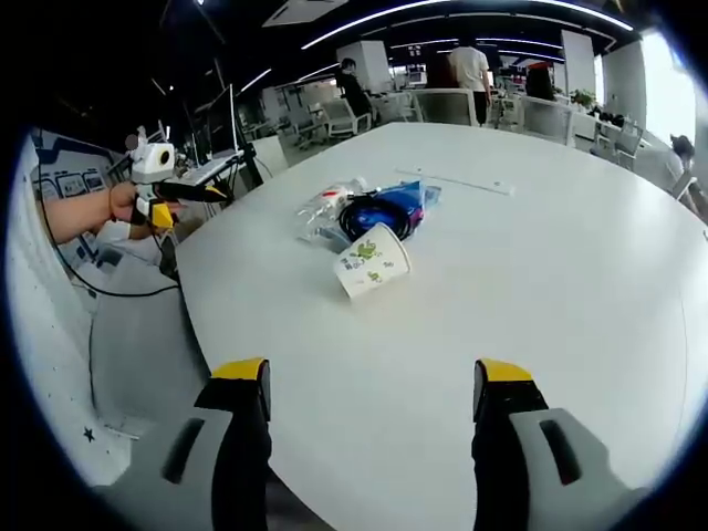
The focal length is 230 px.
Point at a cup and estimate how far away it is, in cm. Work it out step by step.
Position in the image: (374, 260)
Opposite edges: (338, 275), (402, 243)
Apparent size = √((402 - 338)² + (275 - 243)²) = 72 px
Physical size ≈ 8.1 cm
Depth = focal length × physical size / apparent size = 230 × 8.1 / 72 = 25.9 cm
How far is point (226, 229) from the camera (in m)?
0.548
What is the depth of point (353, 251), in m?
0.268
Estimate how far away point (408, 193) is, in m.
0.382
